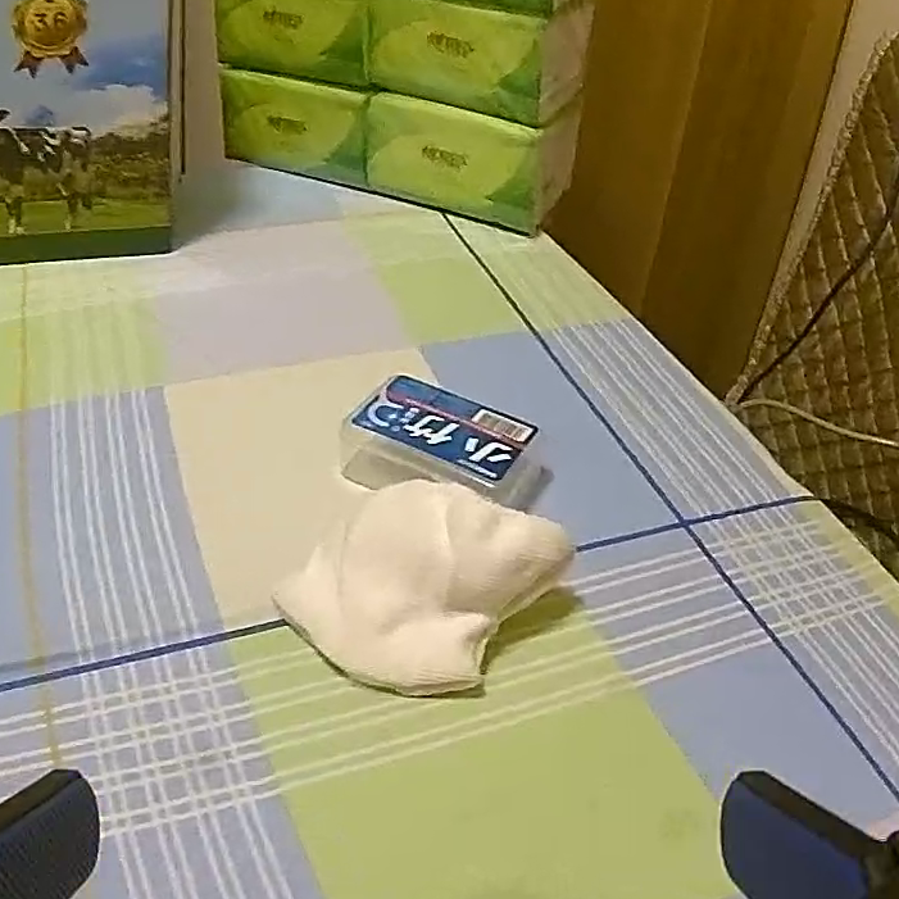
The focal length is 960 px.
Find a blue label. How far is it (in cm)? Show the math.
Position in the image: (476, 440)
Edge pixels: (370, 398), (517, 458)
Apparent span = √((517 − 370)² + (458 − 398)²) = 159 px
True span ≈ 7.5 cm
Depth = focal length × true span ÷ apparent span = 960 × 7.5 ÷ 159 = 45.3 cm
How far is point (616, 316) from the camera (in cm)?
58.9
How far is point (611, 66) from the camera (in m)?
0.764
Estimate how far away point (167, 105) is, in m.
0.526
